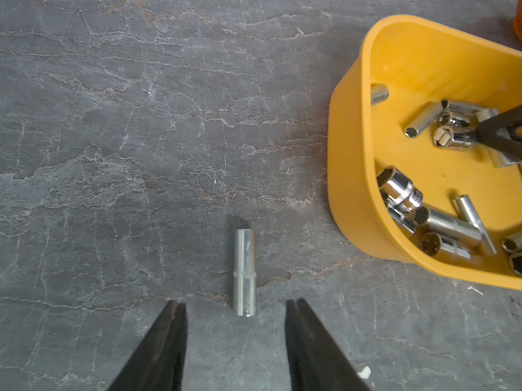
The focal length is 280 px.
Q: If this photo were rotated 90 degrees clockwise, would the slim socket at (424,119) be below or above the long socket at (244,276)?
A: below
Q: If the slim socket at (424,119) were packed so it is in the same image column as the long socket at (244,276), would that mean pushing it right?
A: no
